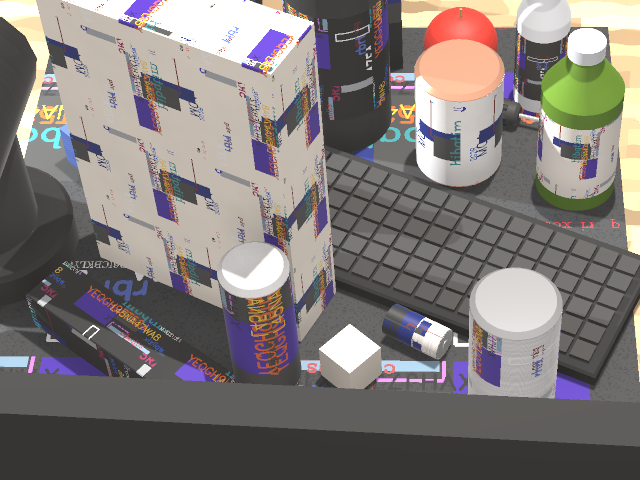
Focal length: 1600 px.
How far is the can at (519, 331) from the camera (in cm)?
113.8
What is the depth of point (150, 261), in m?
1.309
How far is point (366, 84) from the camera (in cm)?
135.8
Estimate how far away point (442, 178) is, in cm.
136.8
